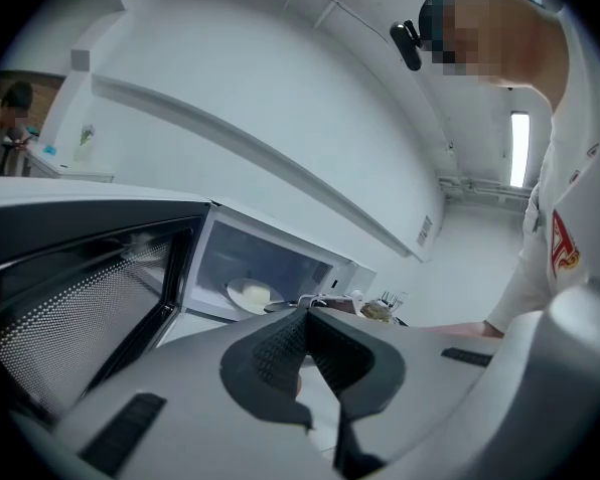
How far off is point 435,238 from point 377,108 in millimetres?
2896

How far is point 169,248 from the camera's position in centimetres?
17.8

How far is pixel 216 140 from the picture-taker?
3.207 feet

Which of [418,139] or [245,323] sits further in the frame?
[418,139]

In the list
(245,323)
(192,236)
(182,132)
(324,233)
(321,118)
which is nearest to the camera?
(245,323)

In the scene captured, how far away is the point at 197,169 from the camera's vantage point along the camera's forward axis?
39.19 inches

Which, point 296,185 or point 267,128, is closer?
point 267,128

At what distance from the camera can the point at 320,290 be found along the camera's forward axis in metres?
0.365

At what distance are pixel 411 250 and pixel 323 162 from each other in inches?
86.20

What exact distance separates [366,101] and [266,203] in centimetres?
156.4

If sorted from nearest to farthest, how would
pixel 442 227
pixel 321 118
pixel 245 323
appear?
pixel 245 323 < pixel 321 118 < pixel 442 227

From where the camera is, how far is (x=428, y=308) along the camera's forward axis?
7.577 feet

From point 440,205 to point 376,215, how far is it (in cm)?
217.8

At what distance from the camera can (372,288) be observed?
7.435 ft

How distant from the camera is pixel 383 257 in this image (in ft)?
7.005

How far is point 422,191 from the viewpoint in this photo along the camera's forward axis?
198.1 cm

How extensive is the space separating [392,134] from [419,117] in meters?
0.617

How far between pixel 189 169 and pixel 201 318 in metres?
1.181

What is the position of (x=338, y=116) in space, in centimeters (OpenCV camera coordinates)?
(35.5, -116.0, 115.0)

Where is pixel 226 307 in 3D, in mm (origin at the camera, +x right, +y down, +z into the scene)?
(-163, 149, 304)

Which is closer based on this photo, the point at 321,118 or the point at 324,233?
the point at 321,118

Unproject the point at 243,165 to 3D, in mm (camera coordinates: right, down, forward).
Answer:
(-467, -605, 1123)

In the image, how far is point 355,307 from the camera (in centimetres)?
27.3
